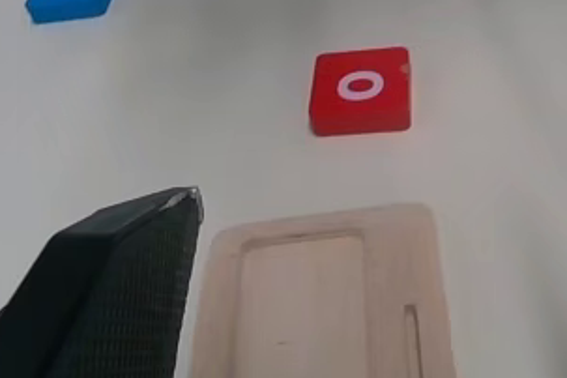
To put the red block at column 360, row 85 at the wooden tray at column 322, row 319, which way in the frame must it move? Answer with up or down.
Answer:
Down.
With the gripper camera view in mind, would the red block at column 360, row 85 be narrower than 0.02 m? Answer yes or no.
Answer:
No.
